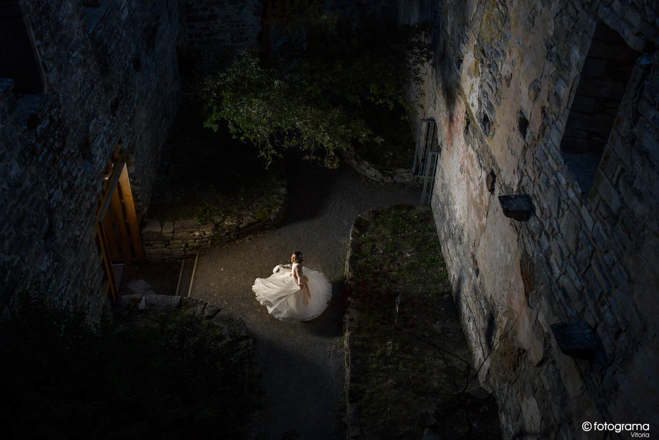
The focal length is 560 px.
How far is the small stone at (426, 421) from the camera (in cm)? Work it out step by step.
Endpoints: (419, 414), (433, 426)
Physical size ≈ 18.6 cm
Size in pixels = √((433 − 419)² + (426 − 414)²) = 18 px
Depth = focal length × physical size / size in pixels = 560 × 18.6 / 18 = 578.7 cm
